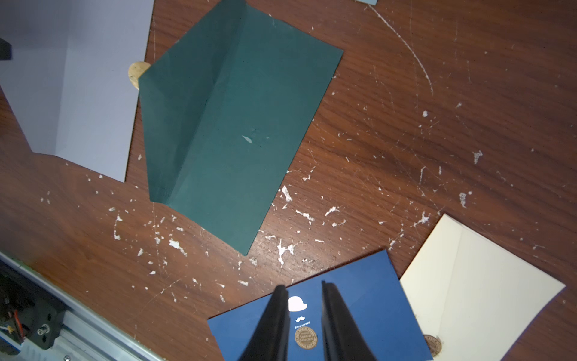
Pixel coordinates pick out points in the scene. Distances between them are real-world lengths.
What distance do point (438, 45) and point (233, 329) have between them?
353mm

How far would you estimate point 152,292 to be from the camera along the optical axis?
247mm

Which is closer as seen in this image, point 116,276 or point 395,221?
point 395,221

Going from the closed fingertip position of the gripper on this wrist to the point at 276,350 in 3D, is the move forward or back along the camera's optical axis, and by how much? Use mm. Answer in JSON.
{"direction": "back", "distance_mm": 22}

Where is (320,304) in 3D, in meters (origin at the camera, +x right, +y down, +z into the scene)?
(0.028, 0.123, 0.213)

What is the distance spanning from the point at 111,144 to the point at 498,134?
1.415 feet

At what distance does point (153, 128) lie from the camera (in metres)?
0.201

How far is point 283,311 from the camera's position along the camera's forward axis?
0.291 feet

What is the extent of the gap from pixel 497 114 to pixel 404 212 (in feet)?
0.395

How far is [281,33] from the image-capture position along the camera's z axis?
0.719 ft

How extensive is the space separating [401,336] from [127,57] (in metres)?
0.433

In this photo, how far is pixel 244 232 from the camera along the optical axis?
0.743 ft

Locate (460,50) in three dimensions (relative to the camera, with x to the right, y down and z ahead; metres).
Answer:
(0.161, -0.118, 0.195)

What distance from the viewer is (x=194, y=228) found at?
23.9 centimetres

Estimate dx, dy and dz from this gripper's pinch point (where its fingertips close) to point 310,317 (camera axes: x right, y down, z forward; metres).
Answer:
(0.016, 0.086, 0.120)

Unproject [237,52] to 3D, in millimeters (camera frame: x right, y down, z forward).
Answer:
(-63, -132, 224)

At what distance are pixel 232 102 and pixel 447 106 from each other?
0.222 m

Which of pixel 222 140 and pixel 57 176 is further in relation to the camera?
pixel 57 176

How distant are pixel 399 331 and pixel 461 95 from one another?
0.225 metres

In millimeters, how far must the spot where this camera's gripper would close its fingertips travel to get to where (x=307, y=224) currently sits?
123

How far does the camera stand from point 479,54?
0.193 metres

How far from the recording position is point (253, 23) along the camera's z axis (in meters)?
0.223

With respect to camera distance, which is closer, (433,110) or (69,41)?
(433,110)

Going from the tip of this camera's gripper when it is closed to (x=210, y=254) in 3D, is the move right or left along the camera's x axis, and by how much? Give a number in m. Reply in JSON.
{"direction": "left", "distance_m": 0.098}

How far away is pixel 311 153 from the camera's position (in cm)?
21.7
